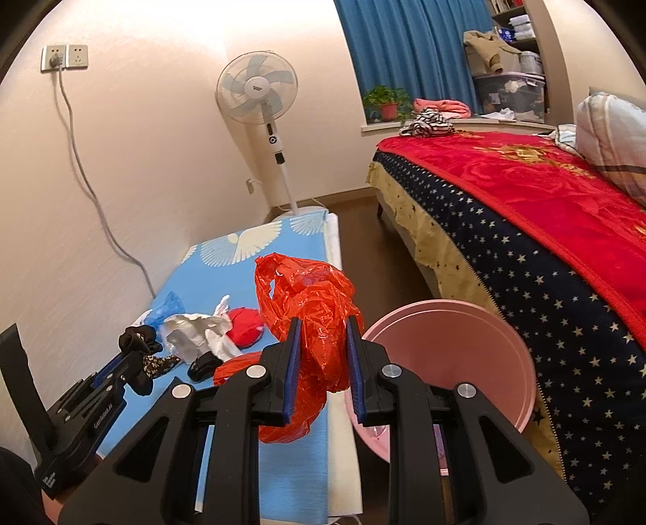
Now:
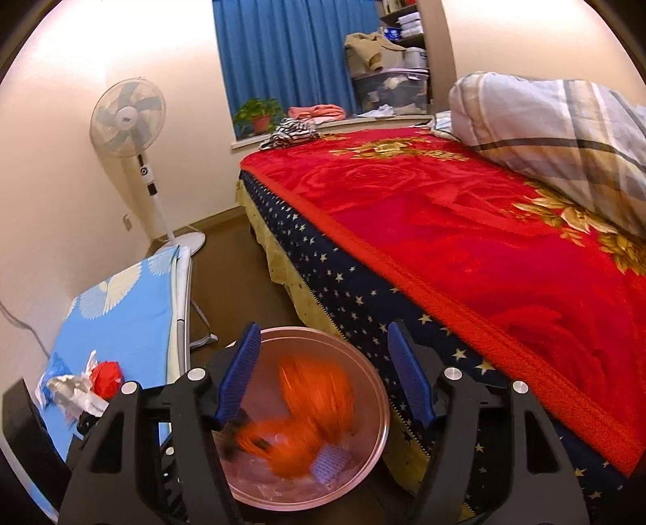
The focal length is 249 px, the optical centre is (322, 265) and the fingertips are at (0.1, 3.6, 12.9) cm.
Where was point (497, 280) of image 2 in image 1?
[634, 278]
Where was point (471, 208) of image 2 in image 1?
[610, 221]
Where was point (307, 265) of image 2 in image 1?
[478, 247]
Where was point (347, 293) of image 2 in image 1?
[526, 273]
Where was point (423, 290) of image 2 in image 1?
[594, 277]
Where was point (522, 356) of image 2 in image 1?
out of view
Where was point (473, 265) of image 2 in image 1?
[620, 264]
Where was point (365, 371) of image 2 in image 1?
[517, 350]
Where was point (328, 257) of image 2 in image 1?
[510, 240]
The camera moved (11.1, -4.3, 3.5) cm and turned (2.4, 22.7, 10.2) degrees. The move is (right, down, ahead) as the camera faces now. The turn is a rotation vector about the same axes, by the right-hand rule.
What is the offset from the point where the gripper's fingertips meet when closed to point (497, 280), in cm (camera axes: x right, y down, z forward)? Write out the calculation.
In image 1: (634, 278)
Lens distortion: too large to triangulate
Depth ≈ 16.5 cm
Right of the camera ≈ 14.1 cm
Down from the camera ≈ 1.2 cm
Offset = (right, down, depth) - fingertips = (14.1, 1.2, 16.5) - (0.1, 3.6, 12.9) = (14.0, -2.4, 3.6) cm
Between the fingers? no
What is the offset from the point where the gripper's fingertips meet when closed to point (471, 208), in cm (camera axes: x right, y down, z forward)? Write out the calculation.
In image 1: (610, 221)
Lens distortion: too large to triangulate
Depth ≈ 26.5 cm
Right of the camera ≈ 18.6 cm
Down from the camera ≈ -7.2 cm
Offset = (right, down, depth) - fingertips = (18.6, -7.2, 26.5) - (0.1, 3.6, 12.9) = (18.5, -10.8, 13.6) cm
Between the fingers? no
